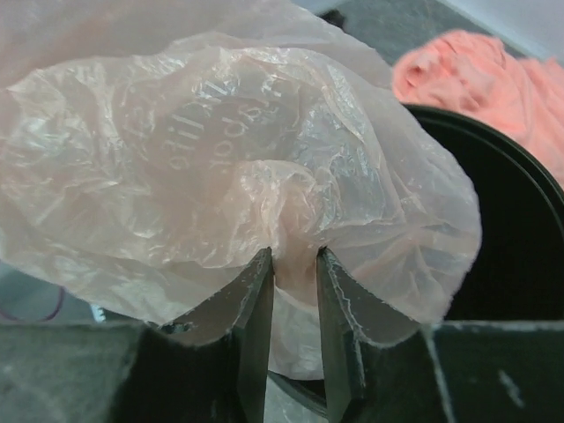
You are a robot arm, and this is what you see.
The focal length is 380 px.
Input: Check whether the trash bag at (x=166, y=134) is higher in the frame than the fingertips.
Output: yes
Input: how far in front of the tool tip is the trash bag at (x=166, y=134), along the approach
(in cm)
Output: 3.6 cm
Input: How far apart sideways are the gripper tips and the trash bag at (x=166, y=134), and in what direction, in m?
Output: 0.050 m to the left
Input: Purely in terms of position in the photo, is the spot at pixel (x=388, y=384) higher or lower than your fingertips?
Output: lower
